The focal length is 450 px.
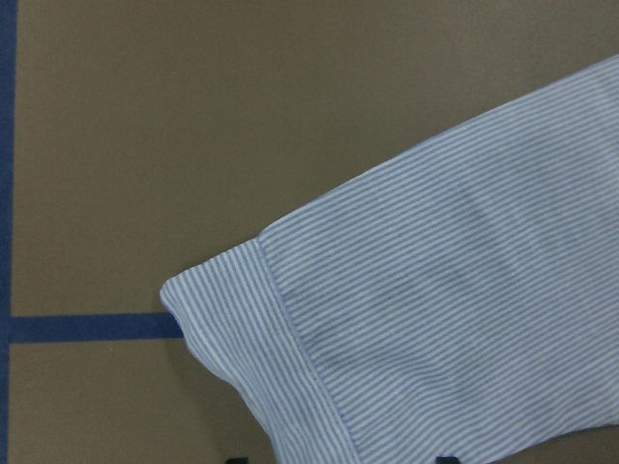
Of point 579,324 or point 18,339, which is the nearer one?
point 18,339

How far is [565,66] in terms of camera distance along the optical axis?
20.5 cm

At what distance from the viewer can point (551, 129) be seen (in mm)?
200

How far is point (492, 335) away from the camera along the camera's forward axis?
188mm

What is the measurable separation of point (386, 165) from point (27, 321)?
0.15 m

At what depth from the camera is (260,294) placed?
174mm

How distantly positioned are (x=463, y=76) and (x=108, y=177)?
15.5 centimetres

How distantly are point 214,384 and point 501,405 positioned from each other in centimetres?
11.8

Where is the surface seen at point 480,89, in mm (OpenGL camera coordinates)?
(75, 64, -199)

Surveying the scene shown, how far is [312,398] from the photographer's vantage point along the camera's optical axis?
17.0cm

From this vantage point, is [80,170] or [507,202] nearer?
[80,170]

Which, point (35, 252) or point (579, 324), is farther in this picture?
point (579, 324)

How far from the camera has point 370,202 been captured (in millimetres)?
186

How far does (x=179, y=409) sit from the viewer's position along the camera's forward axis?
17.3cm

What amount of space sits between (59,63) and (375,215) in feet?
0.46

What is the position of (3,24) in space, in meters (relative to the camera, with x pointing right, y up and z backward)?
(-0.120, 0.082, -0.174)

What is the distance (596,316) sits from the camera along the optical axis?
19.6 centimetres

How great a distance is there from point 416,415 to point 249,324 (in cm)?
7.6

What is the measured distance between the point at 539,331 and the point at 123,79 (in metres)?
0.20

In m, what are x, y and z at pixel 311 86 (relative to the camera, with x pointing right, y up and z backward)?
(0.001, 0.062, -0.189)

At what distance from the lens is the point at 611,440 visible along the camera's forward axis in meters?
0.20
